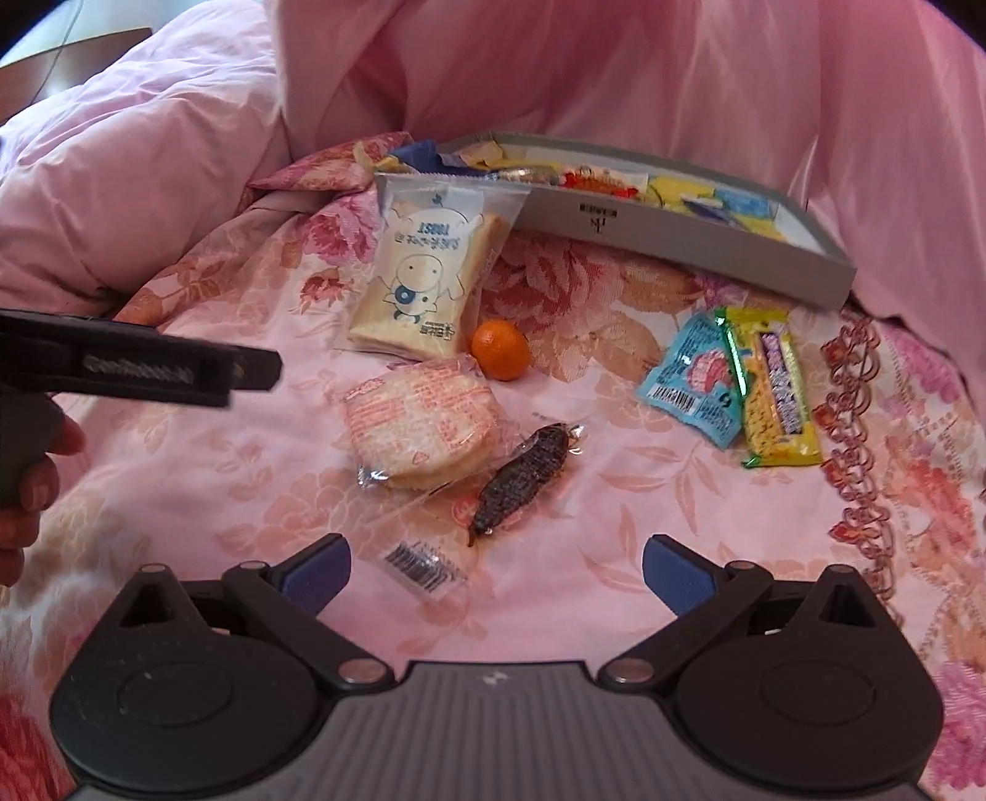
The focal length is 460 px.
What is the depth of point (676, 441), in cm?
23.5
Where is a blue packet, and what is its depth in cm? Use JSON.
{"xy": [694, 376], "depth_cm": 25.6}
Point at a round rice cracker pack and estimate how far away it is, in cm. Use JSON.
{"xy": [419, 426], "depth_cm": 20.6}
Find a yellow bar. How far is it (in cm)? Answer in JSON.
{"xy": [777, 389], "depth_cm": 23.7}
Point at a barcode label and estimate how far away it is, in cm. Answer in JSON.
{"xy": [423, 564], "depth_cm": 17.3}
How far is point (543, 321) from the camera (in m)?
0.30
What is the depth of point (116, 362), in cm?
9.8
